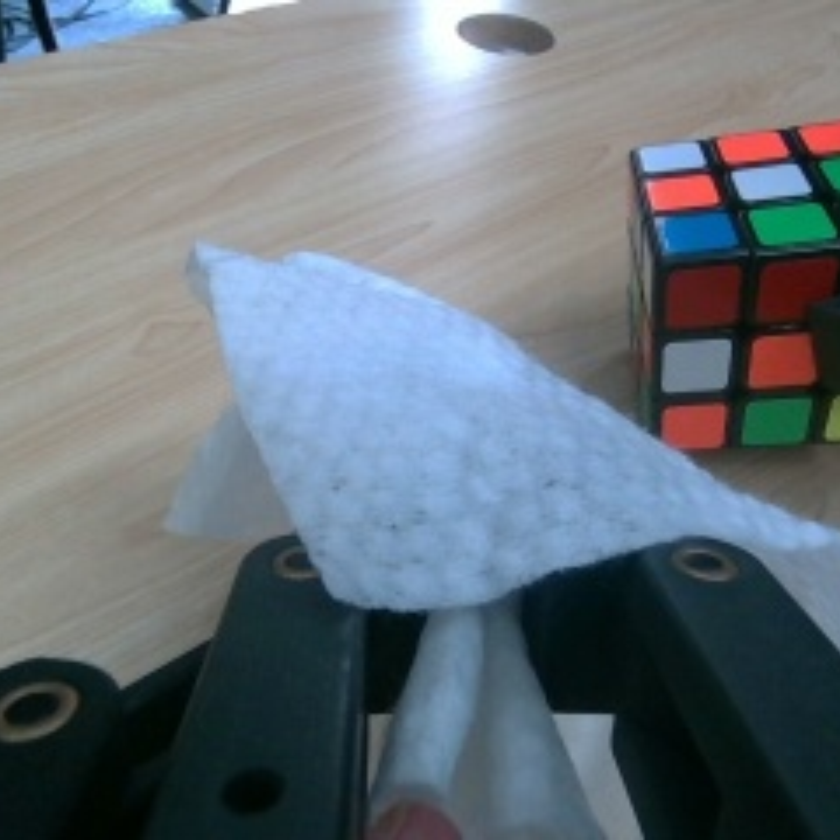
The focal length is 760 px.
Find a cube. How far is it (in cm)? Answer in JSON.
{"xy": [768, 292], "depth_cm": 15.4}
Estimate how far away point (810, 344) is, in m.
0.16
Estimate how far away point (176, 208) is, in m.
0.27
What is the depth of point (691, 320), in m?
0.16
